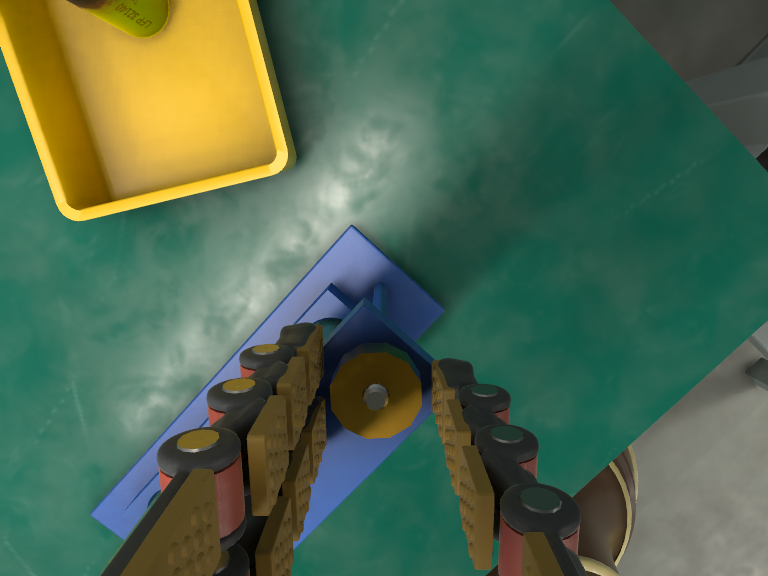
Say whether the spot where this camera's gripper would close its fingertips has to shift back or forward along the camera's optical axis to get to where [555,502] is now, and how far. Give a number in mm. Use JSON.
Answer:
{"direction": "back", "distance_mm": 63}

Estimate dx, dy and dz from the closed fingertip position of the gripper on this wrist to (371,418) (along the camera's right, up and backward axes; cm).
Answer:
(-0.2, -0.4, -0.8)

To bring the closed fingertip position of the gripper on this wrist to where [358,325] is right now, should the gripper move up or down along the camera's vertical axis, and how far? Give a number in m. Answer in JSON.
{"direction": "up", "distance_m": 0.025}

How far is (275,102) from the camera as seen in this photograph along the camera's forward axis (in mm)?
273

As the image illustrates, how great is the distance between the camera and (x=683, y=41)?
1056mm

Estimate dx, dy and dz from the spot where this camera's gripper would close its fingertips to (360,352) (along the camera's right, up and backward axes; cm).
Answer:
(-0.5, 1.7, -0.5)

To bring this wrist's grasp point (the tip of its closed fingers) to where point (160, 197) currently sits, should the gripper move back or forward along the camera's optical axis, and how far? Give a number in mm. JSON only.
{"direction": "forward", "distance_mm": 117}

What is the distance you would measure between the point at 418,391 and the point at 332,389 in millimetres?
27

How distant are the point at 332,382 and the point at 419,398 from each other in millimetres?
28

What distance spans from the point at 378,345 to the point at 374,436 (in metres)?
0.029

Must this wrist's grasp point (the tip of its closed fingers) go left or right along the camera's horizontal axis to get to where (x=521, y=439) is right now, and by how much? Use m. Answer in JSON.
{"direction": "right", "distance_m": 0.034}

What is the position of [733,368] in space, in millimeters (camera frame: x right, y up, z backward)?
(779, -179, -1196)

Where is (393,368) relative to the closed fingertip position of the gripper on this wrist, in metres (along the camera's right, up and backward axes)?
(0.005, 0.012, -0.004)

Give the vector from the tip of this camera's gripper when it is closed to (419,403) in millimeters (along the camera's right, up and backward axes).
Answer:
(13, 1, -7)

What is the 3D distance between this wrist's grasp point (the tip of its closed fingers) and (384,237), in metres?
0.185

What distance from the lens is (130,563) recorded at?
0.071m

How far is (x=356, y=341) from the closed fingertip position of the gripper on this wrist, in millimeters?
27

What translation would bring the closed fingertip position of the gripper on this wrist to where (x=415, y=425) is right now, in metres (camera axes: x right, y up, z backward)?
(0.013, -0.011, -0.024)

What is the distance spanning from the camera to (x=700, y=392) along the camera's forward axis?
3.962 ft

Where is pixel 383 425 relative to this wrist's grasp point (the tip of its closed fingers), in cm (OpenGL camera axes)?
(0.2, -0.7, -0.8)
